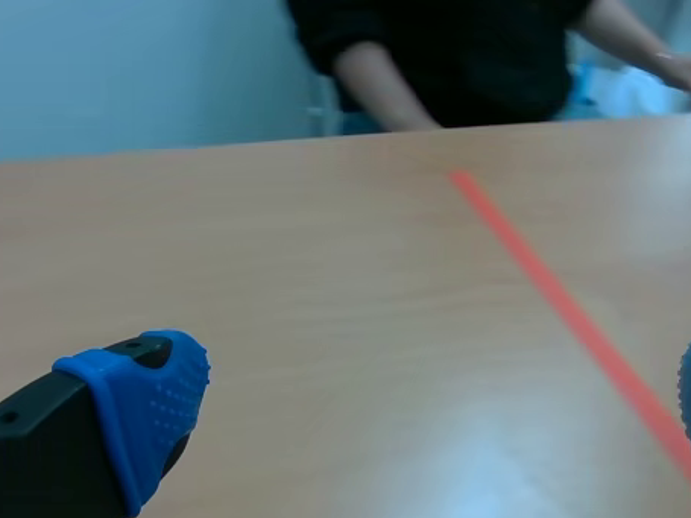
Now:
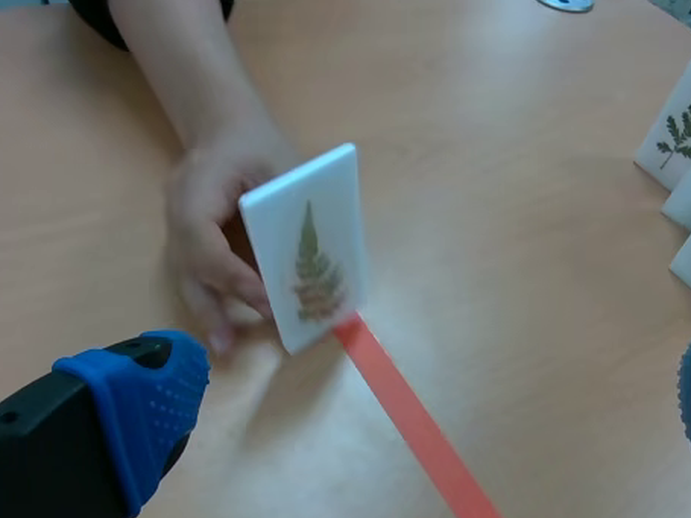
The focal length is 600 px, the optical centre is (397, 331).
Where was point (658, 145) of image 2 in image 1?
out of view
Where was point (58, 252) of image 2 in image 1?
[375, 330]
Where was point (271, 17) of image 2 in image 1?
[522, 149]
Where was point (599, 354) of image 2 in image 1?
out of view
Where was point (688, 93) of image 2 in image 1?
out of view
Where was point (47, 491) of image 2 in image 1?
on the gripper
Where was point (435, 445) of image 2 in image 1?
out of view
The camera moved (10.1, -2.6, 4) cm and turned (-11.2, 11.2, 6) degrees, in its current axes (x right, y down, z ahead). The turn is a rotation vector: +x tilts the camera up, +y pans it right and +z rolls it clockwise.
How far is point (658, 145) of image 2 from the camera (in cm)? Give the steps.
Match in image 1: out of view, so can't triangulate
Depth ≈ 47.7 cm
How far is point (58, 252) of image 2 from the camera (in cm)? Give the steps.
Match in image 1: (375, 330)
Lens distortion: small
Corrected for the turn = (375, 330) rotated by (11.2, -11.2, -6) degrees = (247, 218)
Shift in x = 247 - 58 = 189 px
Pixels from centre = 247 - 397 = -150 px
Depth = (focal length * move right - pixels from centre * move ahead) / shift = (600 * 10.1 - (-150) * 4) / 189 = (6060 - (-600)) / 189 = 6660 / 189 = 35.2 cm
